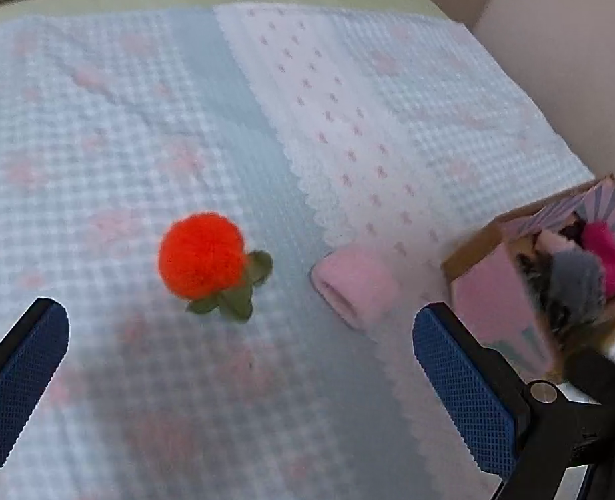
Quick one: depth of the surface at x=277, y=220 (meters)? roughly 0.409 meters
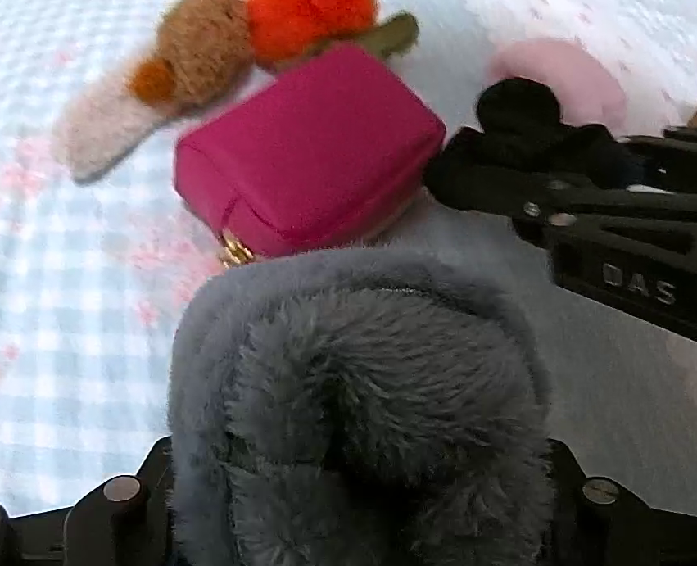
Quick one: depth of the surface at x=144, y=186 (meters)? roughly 0.191 meters
